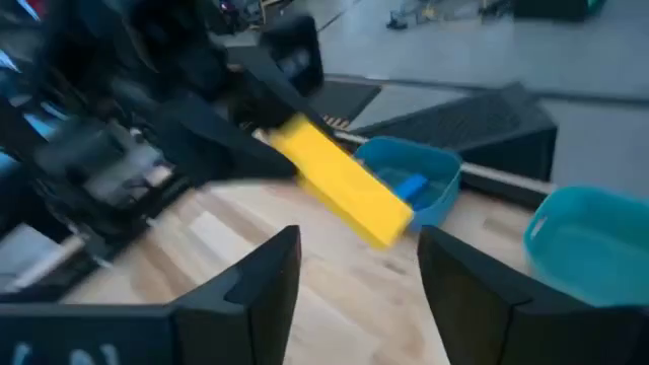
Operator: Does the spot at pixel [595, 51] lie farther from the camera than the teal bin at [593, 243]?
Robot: Yes.
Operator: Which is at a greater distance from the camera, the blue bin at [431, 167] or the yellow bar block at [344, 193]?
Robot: blue bin
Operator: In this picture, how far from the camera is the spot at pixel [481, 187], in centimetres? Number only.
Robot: 43.6
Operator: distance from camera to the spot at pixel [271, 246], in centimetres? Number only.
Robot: 8.7
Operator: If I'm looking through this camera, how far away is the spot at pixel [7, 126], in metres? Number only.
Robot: 0.446
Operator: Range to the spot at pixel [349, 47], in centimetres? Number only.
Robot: 330.4
